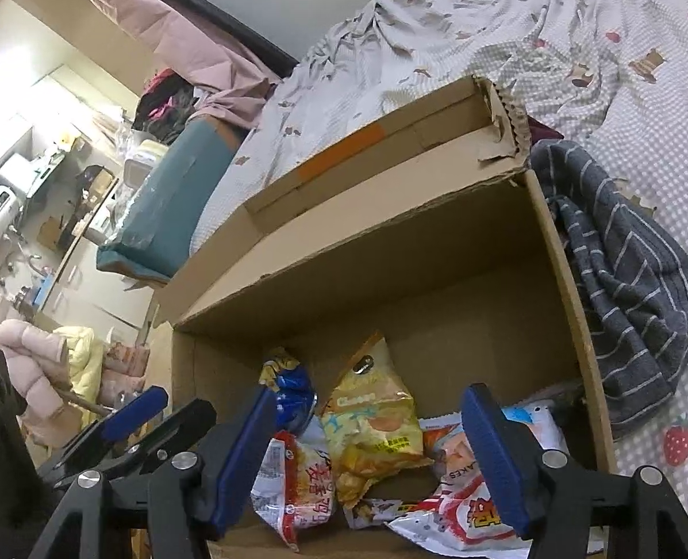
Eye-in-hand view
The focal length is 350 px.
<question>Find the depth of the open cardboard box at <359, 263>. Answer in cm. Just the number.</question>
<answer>19.9</answer>
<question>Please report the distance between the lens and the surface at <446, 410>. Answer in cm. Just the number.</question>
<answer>21.5</answer>
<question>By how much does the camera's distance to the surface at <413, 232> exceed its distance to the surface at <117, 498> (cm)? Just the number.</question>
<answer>11.1</answer>
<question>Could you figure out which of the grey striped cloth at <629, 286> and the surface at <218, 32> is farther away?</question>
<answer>surface at <218, 32></answer>
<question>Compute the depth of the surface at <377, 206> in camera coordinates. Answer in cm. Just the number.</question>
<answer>20.1</answer>
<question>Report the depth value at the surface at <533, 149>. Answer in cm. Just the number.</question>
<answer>21.3</answer>
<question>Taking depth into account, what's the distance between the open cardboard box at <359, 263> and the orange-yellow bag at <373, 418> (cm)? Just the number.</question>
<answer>9.3</answer>
